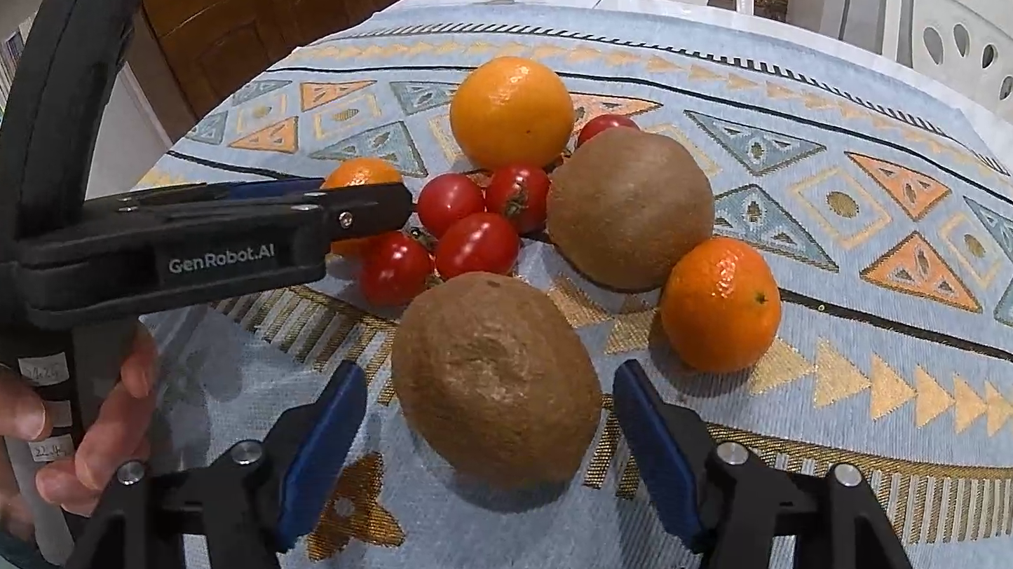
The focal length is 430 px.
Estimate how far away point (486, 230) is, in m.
0.154
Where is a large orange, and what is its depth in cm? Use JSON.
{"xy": [719, 305], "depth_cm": 11.0}
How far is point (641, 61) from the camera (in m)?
0.251
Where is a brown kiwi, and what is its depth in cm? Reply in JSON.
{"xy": [493, 375], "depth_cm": 9.4}
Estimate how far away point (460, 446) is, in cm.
9.4
